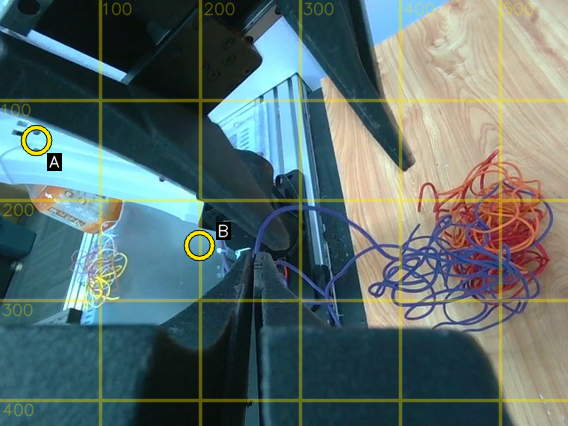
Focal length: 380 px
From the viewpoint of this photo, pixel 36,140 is 327 mm away.
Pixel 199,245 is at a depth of 588 mm.
